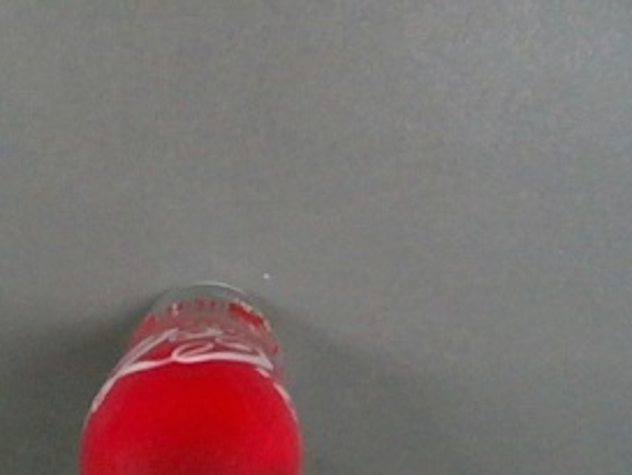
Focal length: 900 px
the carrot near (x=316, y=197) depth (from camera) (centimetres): Not in the image.
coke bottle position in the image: (x=181, y=469)
